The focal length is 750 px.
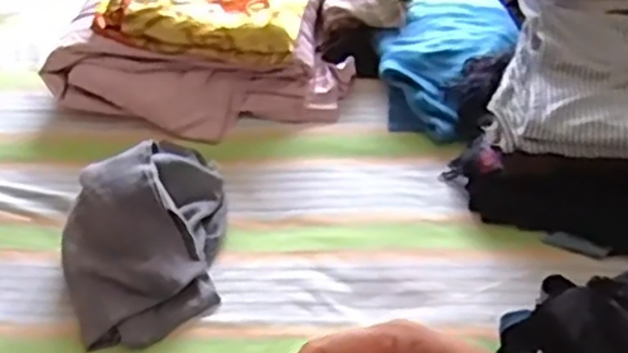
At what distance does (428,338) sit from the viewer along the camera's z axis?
1.144 feet

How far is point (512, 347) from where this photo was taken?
2.847ft

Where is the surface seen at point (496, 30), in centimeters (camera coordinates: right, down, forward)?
(31.5, -25.5, 138.6)

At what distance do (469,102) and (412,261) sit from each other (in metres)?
0.325

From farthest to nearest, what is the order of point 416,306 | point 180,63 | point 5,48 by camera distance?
point 5,48, point 180,63, point 416,306

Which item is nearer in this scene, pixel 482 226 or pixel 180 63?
pixel 482 226

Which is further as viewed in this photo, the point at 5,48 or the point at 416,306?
the point at 5,48

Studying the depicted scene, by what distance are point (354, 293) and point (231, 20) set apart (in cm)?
50.9

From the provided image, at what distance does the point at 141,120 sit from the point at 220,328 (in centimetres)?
42.3

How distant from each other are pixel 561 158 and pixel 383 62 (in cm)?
36.8

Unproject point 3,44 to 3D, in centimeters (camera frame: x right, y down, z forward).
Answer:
(-62.9, -26.8, 145.1)

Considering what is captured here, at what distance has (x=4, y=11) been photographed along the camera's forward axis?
155.7 cm

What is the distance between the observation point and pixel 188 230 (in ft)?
3.337

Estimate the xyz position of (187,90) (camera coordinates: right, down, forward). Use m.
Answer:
(-0.219, -0.148, 1.269)

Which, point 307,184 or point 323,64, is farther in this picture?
point 323,64

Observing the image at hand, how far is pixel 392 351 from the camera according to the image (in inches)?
13.72

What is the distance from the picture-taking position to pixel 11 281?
3.368 ft

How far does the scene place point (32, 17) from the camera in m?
1.529

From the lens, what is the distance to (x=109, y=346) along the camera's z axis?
3.095 feet

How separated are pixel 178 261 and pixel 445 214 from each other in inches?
15.59

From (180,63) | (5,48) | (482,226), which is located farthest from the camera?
(5,48)

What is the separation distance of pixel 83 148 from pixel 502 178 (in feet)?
2.164

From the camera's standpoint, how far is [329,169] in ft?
3.994
